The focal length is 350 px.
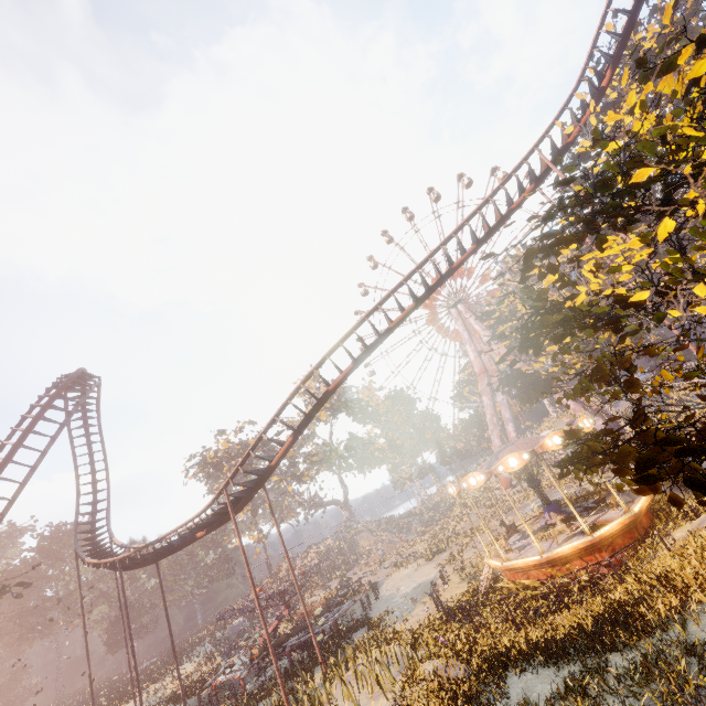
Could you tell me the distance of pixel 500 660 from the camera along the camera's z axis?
9625mm

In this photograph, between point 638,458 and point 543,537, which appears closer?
point 638,458

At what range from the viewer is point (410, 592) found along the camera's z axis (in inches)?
938

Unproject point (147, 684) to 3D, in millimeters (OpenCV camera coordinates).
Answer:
(-19324, 31136, 33156)

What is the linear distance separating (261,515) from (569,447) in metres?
81.6

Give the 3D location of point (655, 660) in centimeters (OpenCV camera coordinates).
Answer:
(563, 571, 656)

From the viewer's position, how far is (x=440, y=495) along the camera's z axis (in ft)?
262

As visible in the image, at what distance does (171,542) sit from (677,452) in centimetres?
2396

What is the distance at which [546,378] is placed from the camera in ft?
107

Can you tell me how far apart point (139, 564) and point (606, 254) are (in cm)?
2720

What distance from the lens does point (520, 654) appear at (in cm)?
1000

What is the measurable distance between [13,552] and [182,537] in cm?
8544

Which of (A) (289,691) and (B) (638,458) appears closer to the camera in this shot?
(B) (638,458)

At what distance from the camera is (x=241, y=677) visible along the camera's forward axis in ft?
63.2

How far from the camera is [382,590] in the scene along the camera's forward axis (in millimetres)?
28625

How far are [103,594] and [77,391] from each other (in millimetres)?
59600

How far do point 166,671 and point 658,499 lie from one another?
151 feet

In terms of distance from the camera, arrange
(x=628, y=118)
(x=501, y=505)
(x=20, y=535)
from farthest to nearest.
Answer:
(x=20, y=535) > (x=501, y=505) > (x=628, y=118)

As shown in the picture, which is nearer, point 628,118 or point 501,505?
point 628,118

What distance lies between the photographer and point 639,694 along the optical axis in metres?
5.88

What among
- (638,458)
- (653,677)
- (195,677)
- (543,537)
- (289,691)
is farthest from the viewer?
(195,677)

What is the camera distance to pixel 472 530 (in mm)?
32031

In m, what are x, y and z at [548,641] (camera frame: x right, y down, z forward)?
(5.13, 7.56, 9.25)
